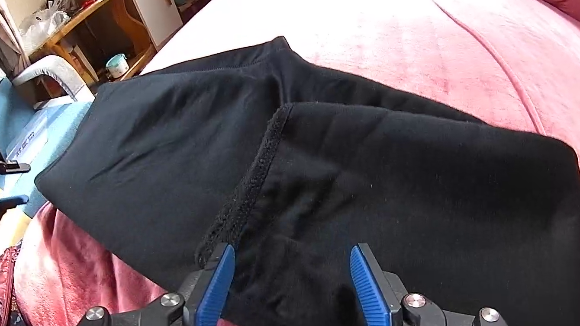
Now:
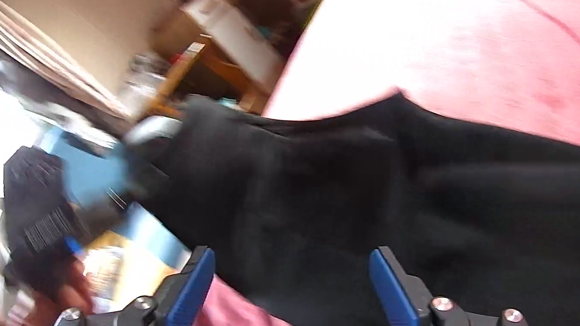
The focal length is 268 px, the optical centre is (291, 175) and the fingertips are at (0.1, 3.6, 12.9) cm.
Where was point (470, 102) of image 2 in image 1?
[355, 67]
